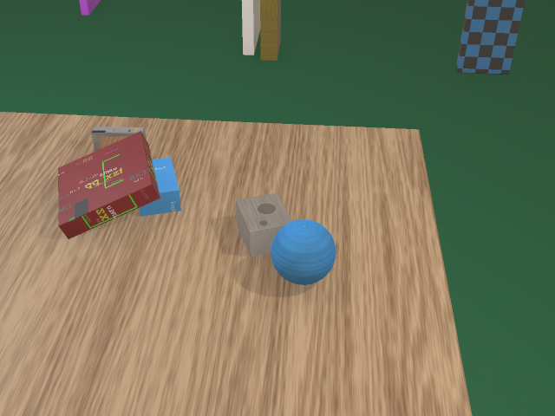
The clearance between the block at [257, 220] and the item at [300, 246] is 13mm.
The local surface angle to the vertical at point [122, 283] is 90 deg.
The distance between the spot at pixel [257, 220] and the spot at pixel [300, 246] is 89mm.
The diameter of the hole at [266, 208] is 21mm.
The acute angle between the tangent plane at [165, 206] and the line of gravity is 0 deg.
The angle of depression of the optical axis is 36 deg.
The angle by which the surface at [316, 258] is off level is 65 deg.
